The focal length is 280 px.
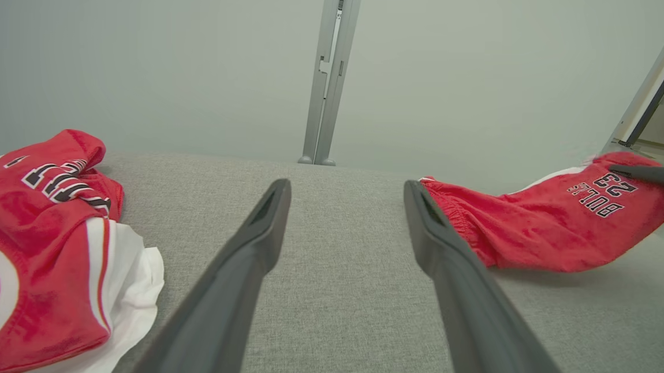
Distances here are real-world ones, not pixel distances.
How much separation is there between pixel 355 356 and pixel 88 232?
0.20 meters

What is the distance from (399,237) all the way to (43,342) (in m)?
0.29

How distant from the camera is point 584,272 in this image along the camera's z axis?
1.094 feet

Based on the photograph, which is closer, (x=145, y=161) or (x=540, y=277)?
(x=540, y=277)

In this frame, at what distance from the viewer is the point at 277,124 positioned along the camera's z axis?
2.365 feet

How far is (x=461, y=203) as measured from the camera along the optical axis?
32.9cm

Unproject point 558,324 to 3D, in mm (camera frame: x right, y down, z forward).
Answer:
(215, 132, 261)

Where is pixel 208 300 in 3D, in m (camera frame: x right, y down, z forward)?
(-0.027, 0.025, 0.063)

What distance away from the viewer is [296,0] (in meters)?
0.58

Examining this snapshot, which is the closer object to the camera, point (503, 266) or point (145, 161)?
point (503, 266)

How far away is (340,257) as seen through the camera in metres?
0.28

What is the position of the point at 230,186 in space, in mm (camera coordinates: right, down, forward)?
(-128, 0, 358)

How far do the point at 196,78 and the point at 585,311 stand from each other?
0.77 meters

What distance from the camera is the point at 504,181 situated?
92.8cm

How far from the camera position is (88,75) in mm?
595

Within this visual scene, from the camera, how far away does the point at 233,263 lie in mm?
71

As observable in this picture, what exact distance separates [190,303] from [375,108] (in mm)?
727

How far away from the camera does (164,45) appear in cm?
59.1

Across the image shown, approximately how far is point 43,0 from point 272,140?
21.01 inches

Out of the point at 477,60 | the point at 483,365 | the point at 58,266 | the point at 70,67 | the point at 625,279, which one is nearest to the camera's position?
the point at 483,365

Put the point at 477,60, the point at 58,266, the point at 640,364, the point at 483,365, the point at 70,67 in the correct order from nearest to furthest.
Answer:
the point at 483,365 < the point at 58,266 < the point at 640,364 < the point at 70,67 < the point at 477,60

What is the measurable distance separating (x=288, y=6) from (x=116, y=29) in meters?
0.36

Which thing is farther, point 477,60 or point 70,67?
point 477,60
